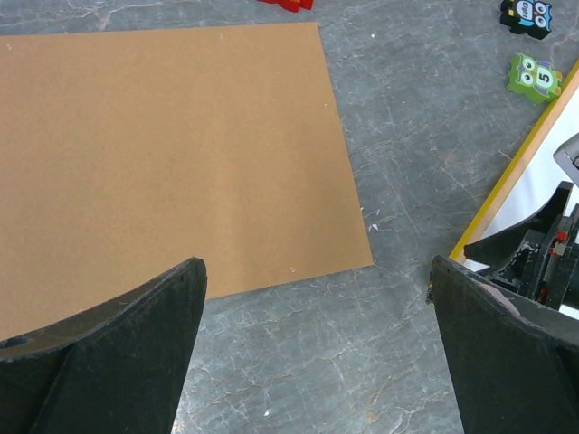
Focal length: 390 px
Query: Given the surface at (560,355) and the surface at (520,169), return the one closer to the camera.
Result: the surface at (560,355)
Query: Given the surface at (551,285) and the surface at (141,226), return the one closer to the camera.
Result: the surface at (551,285)
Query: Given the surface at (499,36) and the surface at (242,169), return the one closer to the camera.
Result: the surface at (242,169)
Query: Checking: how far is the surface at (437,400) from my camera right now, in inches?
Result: 16 inches
